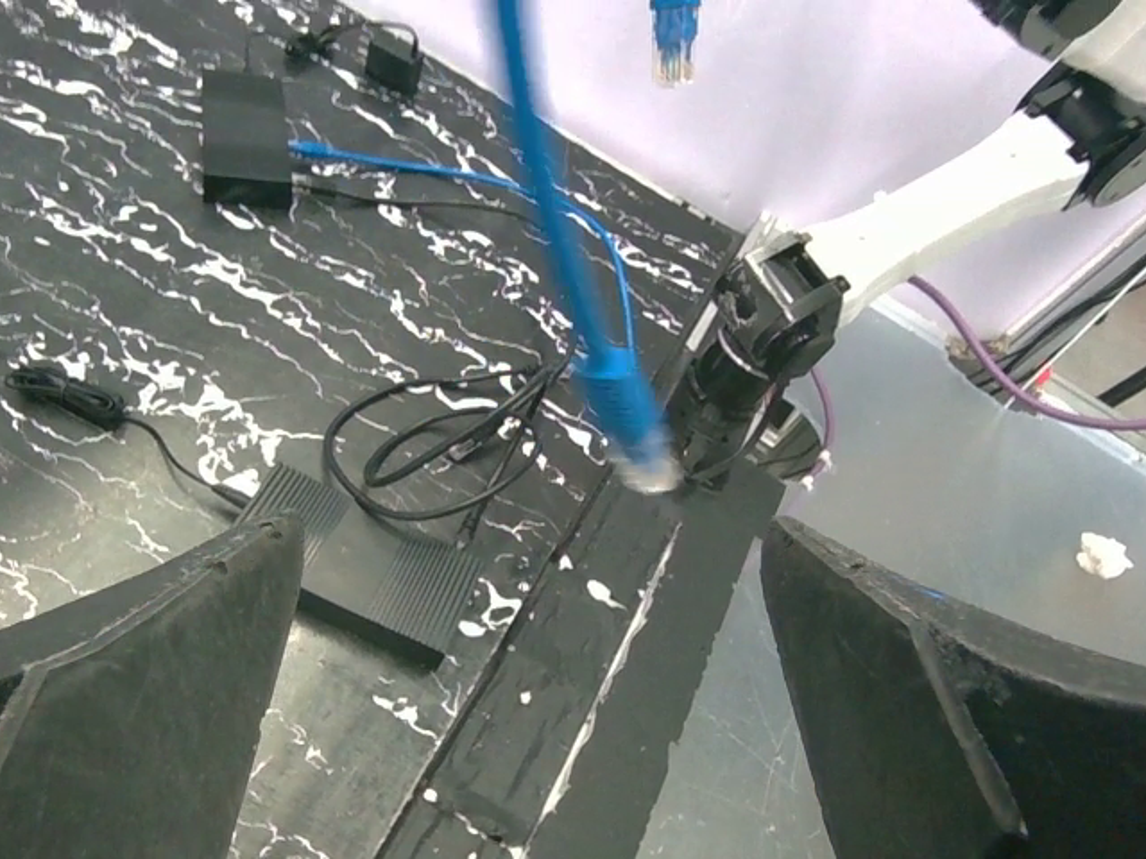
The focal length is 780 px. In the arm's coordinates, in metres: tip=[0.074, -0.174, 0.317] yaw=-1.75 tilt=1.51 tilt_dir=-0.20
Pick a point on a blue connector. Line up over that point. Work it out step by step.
Blue connector: pixel (668, 52)
Spot straight below the gripper: (330, 815)
Gap right in the picture ≈ 0.035 m
Gap up in the picture ≈ 0.158 m
Picture right, in the arm's axes = (cos(yaw), sin(yaw)) = (cos(-1.75), sin(-1.75)) = (-0.178, -0.984)
Picture up, in the arm's axes = (-sin(yaw), cos(yaw)) = (0.984, -0.178)
Move = gap right × picture right + gap up × picture up = 0.035 × (-0.178, -0.984) + 0.158 × (0.984, -0.178) = (0.149, -0.063) m
Goal = tip + move = (0.074, -0.174) + (0.149, -0.063) = (0.223, -0.237) m
Length of the move = √(0.149² + (-0.063)²) = 0.162 m
Lined up before moving (within 0.02 m)? 0.162 ≥ 0.02, so no
